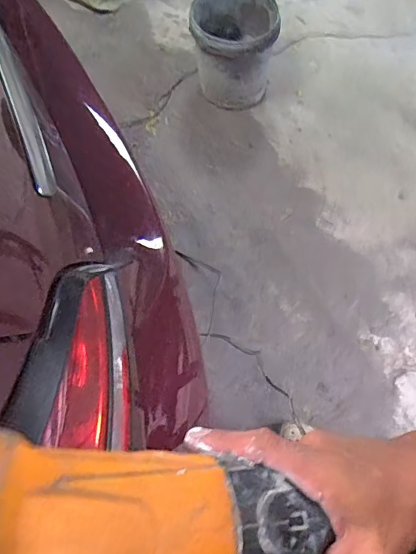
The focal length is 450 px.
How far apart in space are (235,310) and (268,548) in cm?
115.7

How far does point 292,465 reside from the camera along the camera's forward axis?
25.2cm

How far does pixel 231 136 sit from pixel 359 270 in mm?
643

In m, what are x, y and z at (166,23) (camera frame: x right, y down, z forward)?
(-0.157, -0.985, 1.768)

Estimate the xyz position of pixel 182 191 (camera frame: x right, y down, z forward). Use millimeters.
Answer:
(-81, -293, 1542)

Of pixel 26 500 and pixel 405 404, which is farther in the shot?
pixel 405 404

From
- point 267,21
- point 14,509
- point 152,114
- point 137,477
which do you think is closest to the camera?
point 14,509

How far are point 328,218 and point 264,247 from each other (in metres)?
0.247

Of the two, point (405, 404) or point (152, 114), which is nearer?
point (405, 404)

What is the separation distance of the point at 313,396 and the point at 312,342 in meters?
0.160

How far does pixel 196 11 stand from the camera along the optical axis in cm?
149.5

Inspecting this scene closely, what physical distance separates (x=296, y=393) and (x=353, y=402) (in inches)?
6.57

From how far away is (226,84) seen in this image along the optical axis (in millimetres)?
1513

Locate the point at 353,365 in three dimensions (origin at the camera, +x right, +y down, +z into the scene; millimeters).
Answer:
(440, 264, 1319)

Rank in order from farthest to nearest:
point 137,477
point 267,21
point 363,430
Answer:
point 267,21, point 363,430, point 137,477

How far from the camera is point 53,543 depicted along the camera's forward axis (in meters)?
0.164

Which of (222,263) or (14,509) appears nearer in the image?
(14,509)

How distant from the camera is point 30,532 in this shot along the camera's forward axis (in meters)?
0.161

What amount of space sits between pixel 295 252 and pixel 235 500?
4.351 ft

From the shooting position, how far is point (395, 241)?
147.5 centimetres

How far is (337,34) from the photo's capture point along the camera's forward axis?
6.023 ft

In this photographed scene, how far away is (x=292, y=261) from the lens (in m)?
1.498

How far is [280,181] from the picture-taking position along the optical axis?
1610 mm
